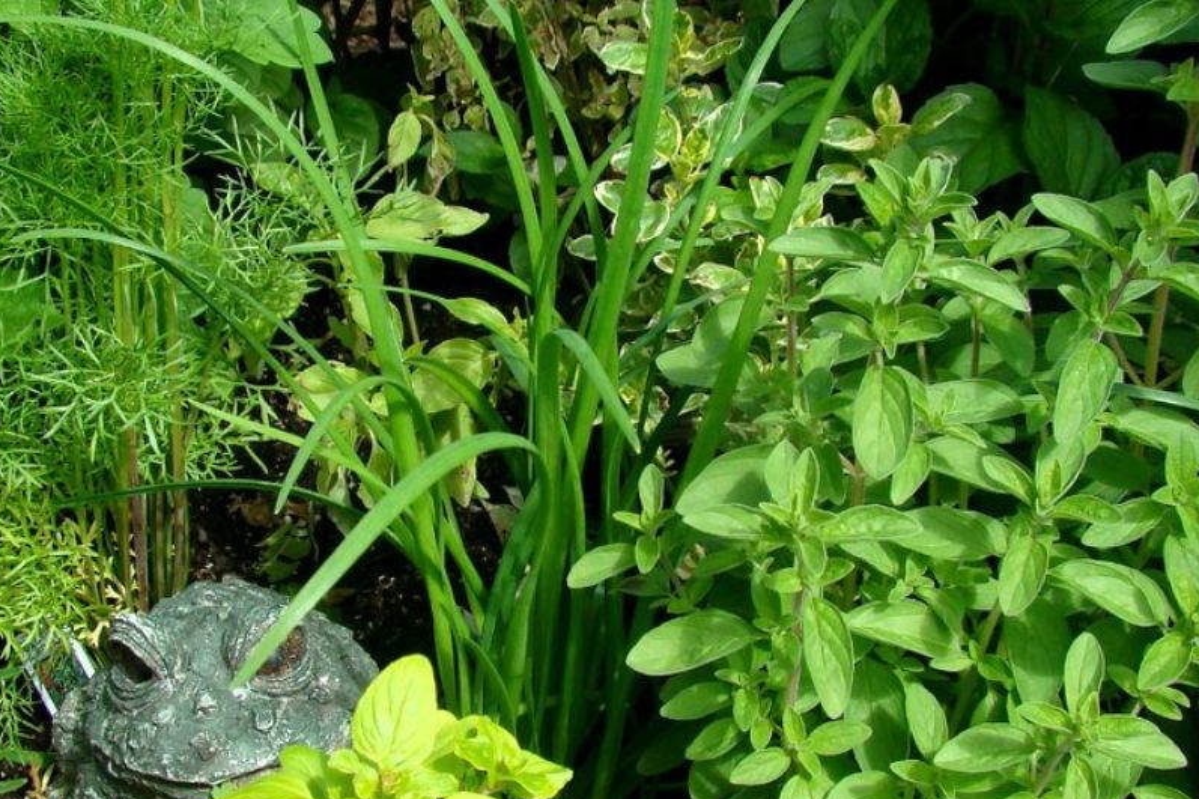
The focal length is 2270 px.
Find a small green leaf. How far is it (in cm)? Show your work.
Location: (689, 641)
Endpoints: (626, 661), (751, 625)
Apparent size = √((751 − 626)² + (661 − 625)²) = 130 px
Physical size ≈ 3.5 cm
Depth = focal length × physical size / apparent size = 2270 × 3.5 / 130 = 61.1 cm
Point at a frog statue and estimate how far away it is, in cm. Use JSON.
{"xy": [193, 713], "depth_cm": 67.0}
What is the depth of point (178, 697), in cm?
67.2
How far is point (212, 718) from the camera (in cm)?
66.9
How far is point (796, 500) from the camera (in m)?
0.590
